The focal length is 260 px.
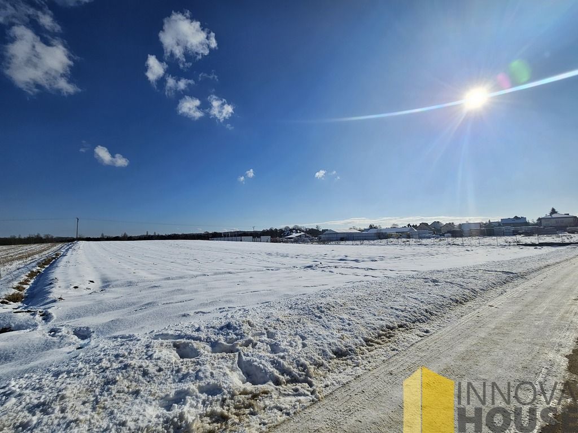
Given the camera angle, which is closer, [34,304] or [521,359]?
[521,359]

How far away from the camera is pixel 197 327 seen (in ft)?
16.9

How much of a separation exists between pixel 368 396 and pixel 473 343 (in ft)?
8.99

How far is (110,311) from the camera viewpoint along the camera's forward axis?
7125 millimetres

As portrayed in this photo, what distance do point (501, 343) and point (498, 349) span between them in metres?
0.37

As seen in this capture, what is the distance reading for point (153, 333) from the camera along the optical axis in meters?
4.96

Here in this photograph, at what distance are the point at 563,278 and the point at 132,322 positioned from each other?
15970 mm

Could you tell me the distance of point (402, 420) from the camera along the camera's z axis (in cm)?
288

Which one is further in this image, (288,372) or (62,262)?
(62,262)

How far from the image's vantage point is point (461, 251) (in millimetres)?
27516

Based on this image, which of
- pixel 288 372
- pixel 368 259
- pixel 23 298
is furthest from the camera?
pixel 368 259

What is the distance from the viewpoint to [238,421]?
292 centimetres

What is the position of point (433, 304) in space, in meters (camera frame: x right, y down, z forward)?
(3.91, 2.40, 6.95)

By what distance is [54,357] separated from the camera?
4.24 meters

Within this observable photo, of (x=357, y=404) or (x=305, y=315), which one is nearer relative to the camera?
(x=357, y=404)

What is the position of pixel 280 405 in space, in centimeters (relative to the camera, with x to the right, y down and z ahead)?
(-11, 234, 316)

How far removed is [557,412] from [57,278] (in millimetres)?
17881

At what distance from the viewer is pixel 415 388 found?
135 inches

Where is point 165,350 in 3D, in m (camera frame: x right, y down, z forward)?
(-2.02, 2.20, 4.18)

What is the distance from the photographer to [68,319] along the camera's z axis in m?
6.52

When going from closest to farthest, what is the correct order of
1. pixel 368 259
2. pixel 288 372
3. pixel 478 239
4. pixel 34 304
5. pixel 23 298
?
pixel 288 372
pixel 34 304
pixel 23 298
pixel 368 259
pixel 478 239

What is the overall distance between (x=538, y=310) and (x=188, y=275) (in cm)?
1311

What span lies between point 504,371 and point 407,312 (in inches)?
102
